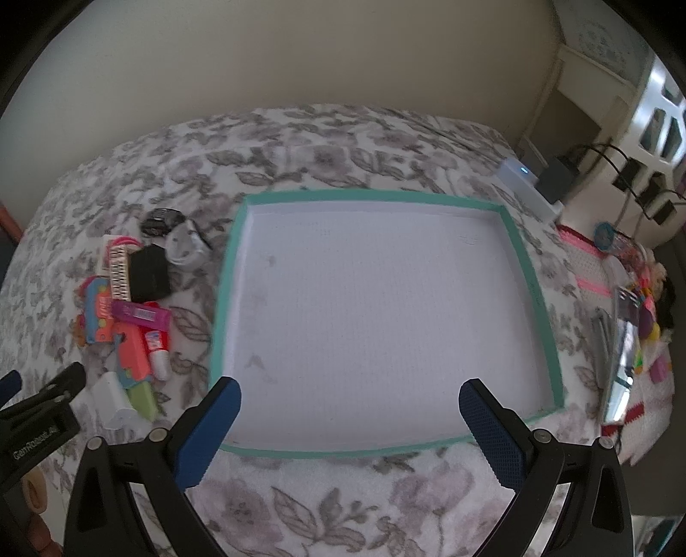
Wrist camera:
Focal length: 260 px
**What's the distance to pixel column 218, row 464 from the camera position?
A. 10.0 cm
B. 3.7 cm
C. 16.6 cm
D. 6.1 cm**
C

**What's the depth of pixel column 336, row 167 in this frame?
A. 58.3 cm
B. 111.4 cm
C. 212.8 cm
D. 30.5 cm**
D

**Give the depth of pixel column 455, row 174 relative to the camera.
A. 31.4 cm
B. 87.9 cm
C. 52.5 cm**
A

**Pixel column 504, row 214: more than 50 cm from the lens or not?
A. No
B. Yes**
A

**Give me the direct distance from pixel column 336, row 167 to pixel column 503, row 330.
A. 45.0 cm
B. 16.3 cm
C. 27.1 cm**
C

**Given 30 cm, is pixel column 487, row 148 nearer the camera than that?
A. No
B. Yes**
A

